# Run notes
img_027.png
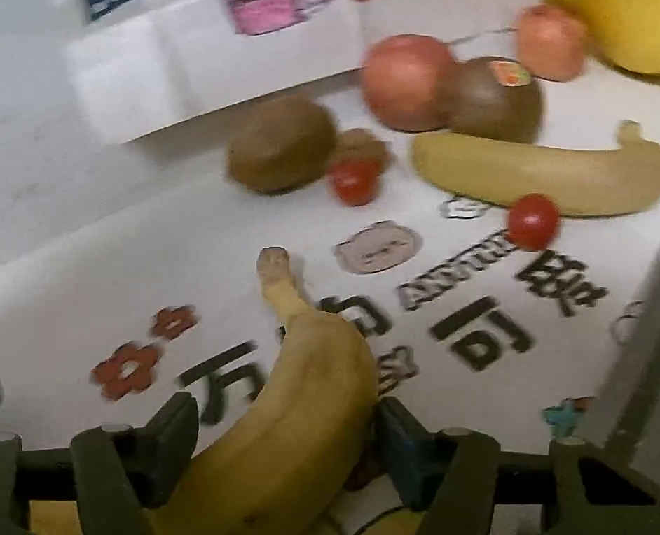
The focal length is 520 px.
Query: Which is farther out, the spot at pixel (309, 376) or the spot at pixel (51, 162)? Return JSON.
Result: {"value": "spot at pixel (51, 162)"}
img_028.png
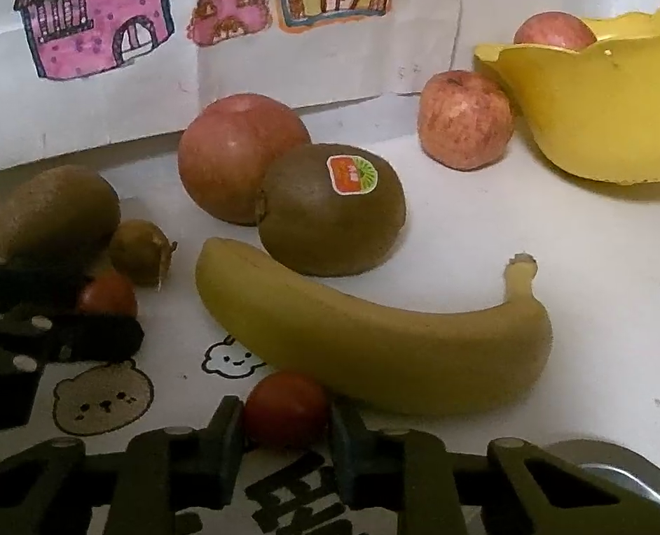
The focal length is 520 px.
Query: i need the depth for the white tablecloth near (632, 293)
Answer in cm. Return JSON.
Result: {"value_cm": 23.7}
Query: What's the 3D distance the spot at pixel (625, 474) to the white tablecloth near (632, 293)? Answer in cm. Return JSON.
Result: {"value_cm": 12.4}
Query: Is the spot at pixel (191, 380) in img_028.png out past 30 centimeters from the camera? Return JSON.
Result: {"value": false}
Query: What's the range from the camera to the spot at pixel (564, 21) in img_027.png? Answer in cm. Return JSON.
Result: {"value_cm": 34.1}
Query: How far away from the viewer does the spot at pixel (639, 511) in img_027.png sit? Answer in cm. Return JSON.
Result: {"value_cm": 6.1}
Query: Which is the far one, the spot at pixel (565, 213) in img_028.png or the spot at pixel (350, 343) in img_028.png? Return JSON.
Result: {"value": "spot at pixel (565, 213) in img_028.png"}
